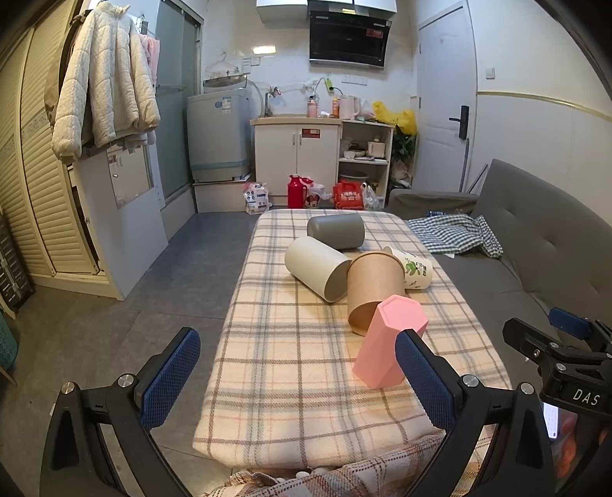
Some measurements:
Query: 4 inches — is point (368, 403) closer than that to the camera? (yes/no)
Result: no
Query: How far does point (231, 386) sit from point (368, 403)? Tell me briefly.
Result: Just about 6.0 inches.
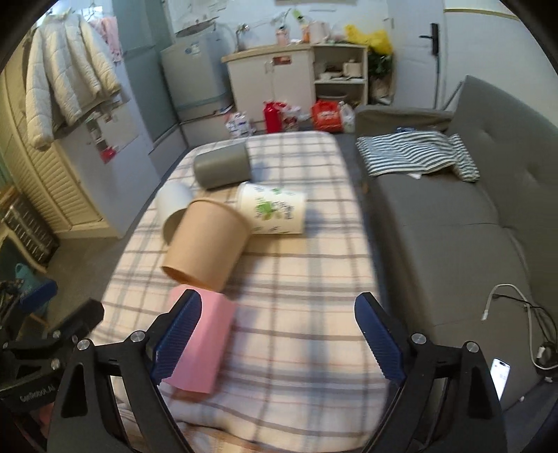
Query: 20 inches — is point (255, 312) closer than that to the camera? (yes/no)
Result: yes
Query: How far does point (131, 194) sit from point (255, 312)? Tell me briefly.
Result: Just about 56.3 inches.
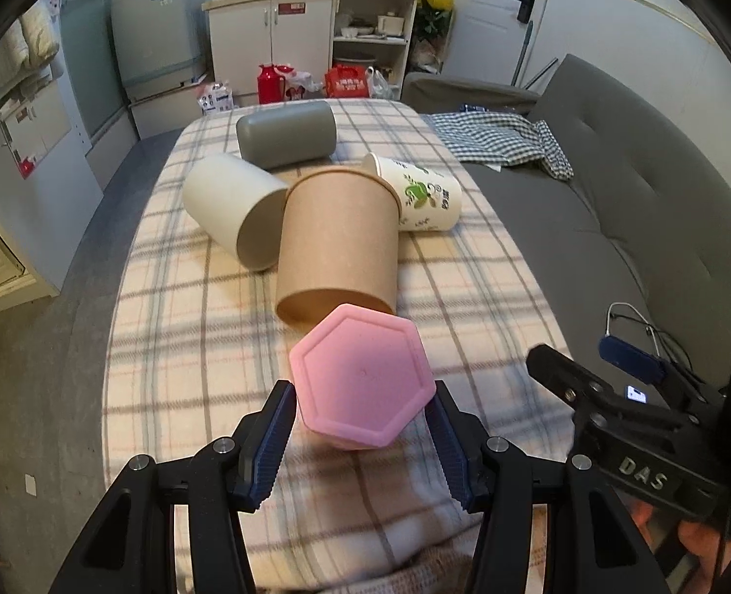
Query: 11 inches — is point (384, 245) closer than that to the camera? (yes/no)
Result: yes
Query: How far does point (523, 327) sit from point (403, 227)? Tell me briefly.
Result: Just about 5.3 inches.
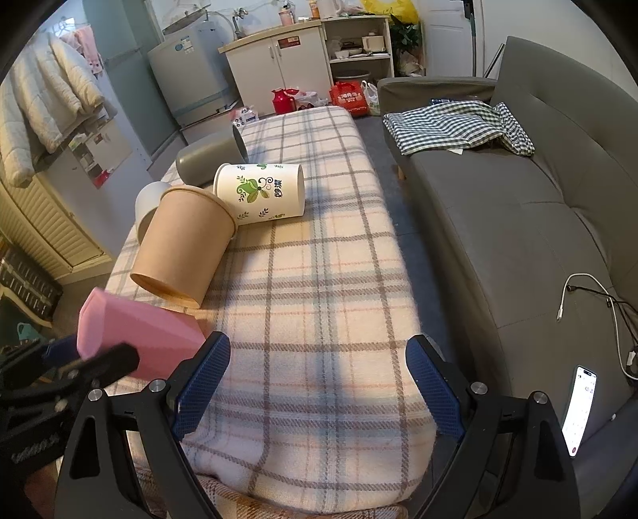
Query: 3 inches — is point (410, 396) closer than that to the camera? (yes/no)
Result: no
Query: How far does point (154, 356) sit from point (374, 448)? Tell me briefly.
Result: Just about 6.1 inches.
